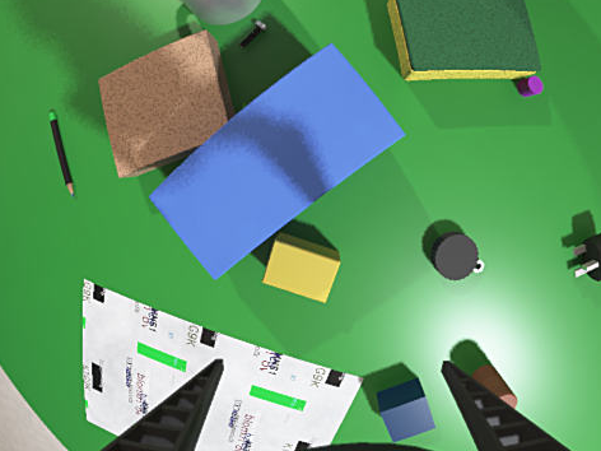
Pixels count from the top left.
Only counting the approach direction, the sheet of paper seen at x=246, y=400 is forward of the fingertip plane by 14.4 centimetres.
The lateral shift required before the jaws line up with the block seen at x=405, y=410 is 7.3 centimetres to the right.
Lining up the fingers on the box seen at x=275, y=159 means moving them 3.2 centimetres to the left and 9.0 centimetres up.
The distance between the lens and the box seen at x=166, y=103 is 22.3 centimetres.
